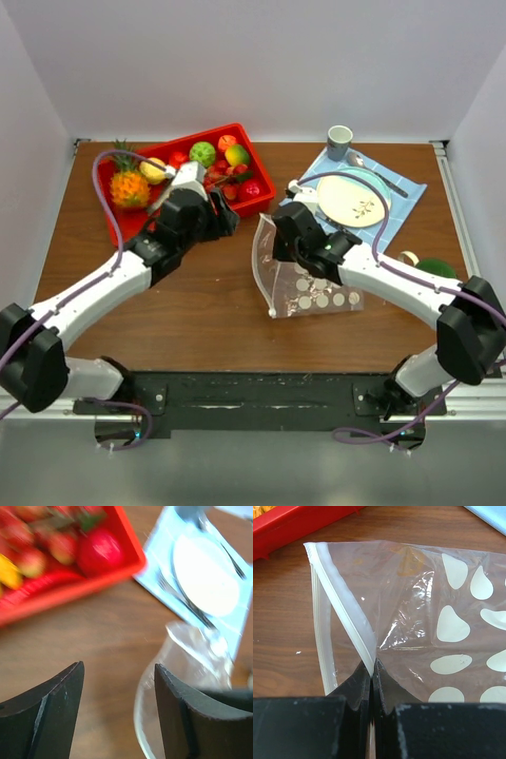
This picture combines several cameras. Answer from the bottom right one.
Prompt: How far from the camera would you say the point at column 406, row 628 is in centimeters?
Response: 25 cm

Prompt: Let me know whether the point at column 399, row 604 is farther from the camera than 12 cm.
Response: yes

Prompt: Please determine how far apart the point at column 399, row 604 and the point at column 361, row 539 are. In centimeters, please.
Response: 10 cm

Prompt: Is the point at column 416, row 636 less than 58 cm out from the lens?
Response: yes

Prompt: The point at column 355, row 542 is how far from the camera in centimeters?
Response: 28 cm

Prompt: Does the point at column 361, row 539 lie farther from the camera than the point at column 310, row 553?
Response: yes

